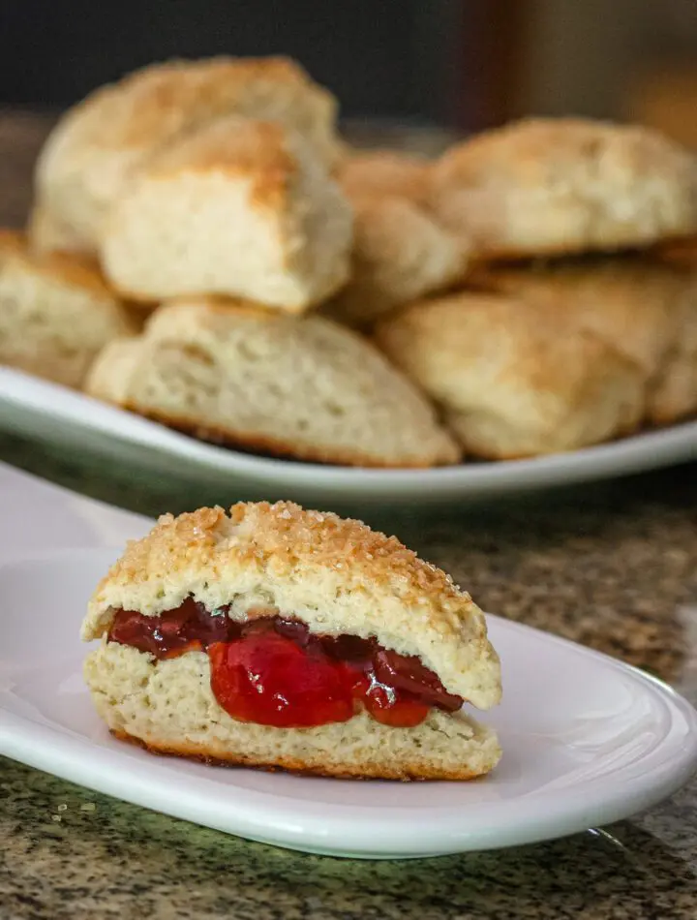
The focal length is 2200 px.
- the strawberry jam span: 77 mm
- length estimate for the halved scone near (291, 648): 90 mm
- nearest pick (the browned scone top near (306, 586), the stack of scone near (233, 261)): the browned scone top
